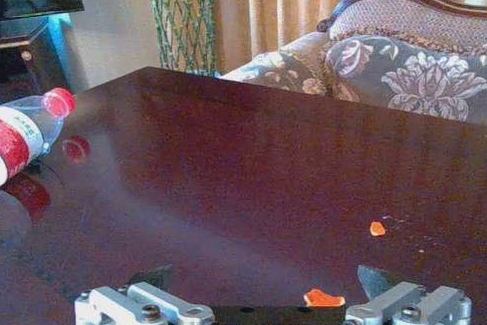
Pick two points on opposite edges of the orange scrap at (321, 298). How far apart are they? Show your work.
Physical size ≈ 2.6 cm
Edge pixels: (303, 298), (345, 298)
Size in pixels = 345 - 303 = 42 px
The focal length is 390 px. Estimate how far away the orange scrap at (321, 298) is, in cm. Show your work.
Distance = focal length * physical size / size in pixels = 390 * 2.6 / 42 = 24.1 cm
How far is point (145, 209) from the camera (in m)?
0.33
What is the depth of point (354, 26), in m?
1.47
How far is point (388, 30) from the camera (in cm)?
132.4
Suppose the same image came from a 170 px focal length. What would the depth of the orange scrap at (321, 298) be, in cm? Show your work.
Distance = focal length * physical size / size in pixels = 170 * 2.6 / 42 = 10.5 cm
